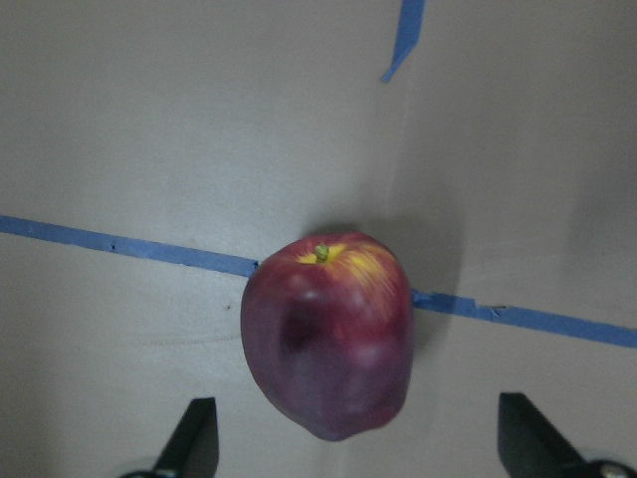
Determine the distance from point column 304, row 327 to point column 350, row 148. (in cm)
9.0 cm.
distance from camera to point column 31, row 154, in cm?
24.4 cm.
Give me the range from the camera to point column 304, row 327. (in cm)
16.9 cm.
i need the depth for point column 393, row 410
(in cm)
18.5 cm.
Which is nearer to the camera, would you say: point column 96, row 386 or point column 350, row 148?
Point column 350, row 148.
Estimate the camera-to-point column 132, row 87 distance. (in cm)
22.6 cm.
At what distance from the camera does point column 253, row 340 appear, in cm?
18.4 cm.
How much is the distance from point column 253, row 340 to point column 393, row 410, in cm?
6.3 cm.
